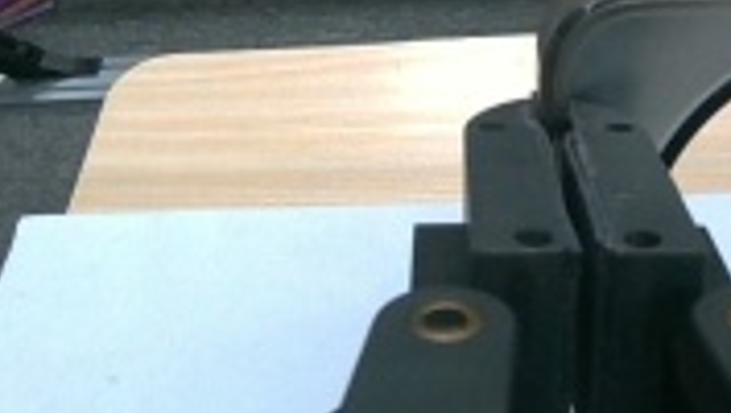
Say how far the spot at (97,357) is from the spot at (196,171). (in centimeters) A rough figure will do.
9cm
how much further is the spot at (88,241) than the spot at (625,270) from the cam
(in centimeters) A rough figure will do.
22cm
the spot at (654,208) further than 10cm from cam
No
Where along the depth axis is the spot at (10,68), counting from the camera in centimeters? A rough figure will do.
126cm
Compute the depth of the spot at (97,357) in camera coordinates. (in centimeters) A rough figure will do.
27cm
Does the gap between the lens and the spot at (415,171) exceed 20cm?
Yes
